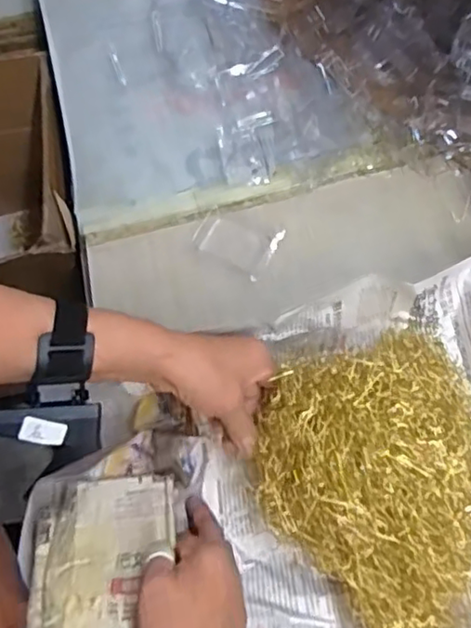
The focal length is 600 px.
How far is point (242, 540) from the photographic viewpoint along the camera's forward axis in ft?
1.867

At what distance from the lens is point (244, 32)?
72.8cm

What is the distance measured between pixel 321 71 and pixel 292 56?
0.042m

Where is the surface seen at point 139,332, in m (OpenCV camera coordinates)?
(-0.065, 0.008, 0.446)

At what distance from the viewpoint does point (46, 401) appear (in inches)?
17.60

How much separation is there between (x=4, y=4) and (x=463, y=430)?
0.876 metres

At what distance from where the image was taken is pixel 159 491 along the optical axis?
1.762 ft

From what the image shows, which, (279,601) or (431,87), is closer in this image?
(279,601)

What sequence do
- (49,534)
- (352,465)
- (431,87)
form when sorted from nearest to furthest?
1. (352,465)
2. (49,534)
3. (431,87)

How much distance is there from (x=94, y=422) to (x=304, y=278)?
10.55 inches

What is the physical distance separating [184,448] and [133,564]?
86 mm

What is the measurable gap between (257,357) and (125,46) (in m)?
0.492

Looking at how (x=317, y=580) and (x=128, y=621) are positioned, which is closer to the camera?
(x=128, y=621)

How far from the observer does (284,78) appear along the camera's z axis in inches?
27.92

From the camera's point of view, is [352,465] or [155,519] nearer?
[352,465]

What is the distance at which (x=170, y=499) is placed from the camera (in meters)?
0.532

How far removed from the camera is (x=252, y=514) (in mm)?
576

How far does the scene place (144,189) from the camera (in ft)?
2.303

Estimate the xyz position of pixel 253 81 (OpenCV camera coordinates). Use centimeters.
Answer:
(2.1, -29.0, 70.8)

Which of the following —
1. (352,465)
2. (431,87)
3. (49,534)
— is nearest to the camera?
(352,465)

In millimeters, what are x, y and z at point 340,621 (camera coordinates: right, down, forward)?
(87, 233, 529)

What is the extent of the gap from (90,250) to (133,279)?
0.209 ft

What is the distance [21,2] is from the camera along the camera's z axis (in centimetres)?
89.1
